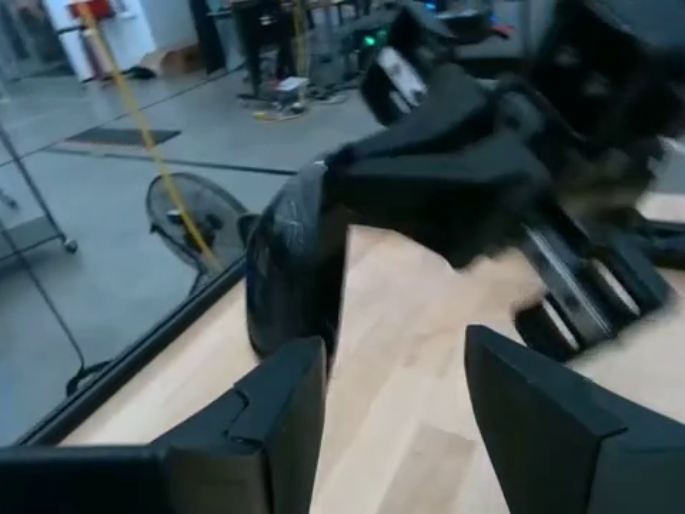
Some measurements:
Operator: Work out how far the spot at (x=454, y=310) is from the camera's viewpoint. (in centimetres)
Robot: Close to 49.3 centimetres.
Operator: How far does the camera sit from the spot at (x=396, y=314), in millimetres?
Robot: Its depth is about 501 millimetres.
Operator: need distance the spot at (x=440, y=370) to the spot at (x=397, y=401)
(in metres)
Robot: ~0.053 metres
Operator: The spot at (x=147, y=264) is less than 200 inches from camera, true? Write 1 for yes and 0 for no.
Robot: 1
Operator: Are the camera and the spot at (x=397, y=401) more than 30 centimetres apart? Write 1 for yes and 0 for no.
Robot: 1
